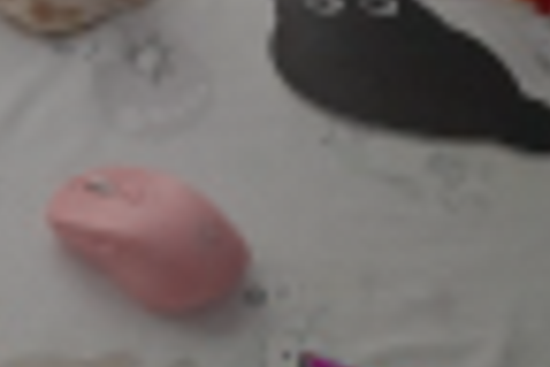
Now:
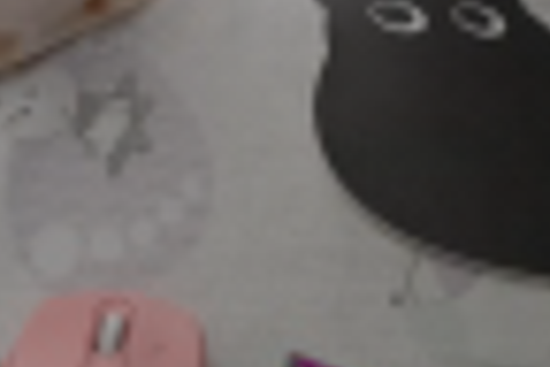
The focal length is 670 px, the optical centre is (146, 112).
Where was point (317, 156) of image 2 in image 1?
[273, 73]
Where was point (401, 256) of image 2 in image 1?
[326, 122]
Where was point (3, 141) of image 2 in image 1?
[86, 66]
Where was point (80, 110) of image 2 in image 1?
[128, 51]
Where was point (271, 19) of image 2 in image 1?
[239, 3]
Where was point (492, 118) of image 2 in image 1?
[384, 58]
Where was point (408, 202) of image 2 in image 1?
[330, 98]
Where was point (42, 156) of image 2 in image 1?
[110, 75]
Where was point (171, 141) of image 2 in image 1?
[187, 67]
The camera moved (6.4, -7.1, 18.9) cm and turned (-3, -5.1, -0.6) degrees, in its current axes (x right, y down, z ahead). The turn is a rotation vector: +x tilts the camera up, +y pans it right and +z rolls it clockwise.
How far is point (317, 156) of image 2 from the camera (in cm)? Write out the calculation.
Same point in image 1: (273, 73)
Lens distortion: small
Without the rotation = (273, 73) rotated by (3, 5.1, 0.6) degrees = (337, 38)
Disparity in y = 38 - 156 = -118 px
Pixels from centre = 38 - 112 = -74 px
Depth = (focal length · move down - pixels from centre · move ahead) / disparity = (670 · (-7.1) - (-74) · 18.9) / (-118) = (-4757 - (-1398.6)) / (-118) = -3358.4 / (-118) = 28.5 cm
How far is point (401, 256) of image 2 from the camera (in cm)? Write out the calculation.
Same point in image 1: (326, 122)
Lens distortion: too large to triangulate
Depth by eye ≈ 24.8 cm
